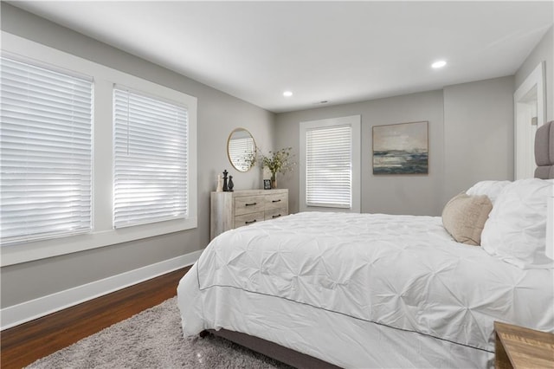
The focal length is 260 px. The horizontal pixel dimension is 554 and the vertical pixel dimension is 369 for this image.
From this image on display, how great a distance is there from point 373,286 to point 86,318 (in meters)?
2.38

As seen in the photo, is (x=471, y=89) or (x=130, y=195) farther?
(x=471, y=89)

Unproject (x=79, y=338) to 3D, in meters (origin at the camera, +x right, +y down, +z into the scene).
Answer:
(-1.46, 1.13, 1.92)

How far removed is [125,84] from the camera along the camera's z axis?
113 inches

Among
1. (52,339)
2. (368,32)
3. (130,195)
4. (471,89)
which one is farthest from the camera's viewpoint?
(471,89)

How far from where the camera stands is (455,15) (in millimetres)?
2219

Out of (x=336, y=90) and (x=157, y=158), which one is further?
(x=336, y=90)

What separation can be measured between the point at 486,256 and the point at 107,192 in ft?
10.3

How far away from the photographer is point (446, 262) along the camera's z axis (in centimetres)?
123

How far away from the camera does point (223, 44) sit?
106 inches

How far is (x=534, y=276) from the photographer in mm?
1078

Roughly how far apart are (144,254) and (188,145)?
4.91 feet

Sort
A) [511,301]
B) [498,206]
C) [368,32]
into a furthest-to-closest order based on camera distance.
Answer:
[368,32]
[498,206]
[511,301]

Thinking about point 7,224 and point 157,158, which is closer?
point 7,224

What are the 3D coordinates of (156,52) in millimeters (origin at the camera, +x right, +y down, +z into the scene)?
(-1346, -1472, 2900)

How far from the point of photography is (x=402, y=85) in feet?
12.7

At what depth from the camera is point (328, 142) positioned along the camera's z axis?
5027 millimetres

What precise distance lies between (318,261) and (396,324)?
47 cm

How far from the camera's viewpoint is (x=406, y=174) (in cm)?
431

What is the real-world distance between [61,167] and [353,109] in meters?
4.31

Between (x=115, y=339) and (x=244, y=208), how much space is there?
2.24m

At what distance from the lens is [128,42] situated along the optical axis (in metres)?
2.68

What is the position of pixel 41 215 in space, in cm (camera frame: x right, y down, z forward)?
(-205, 27, 226)
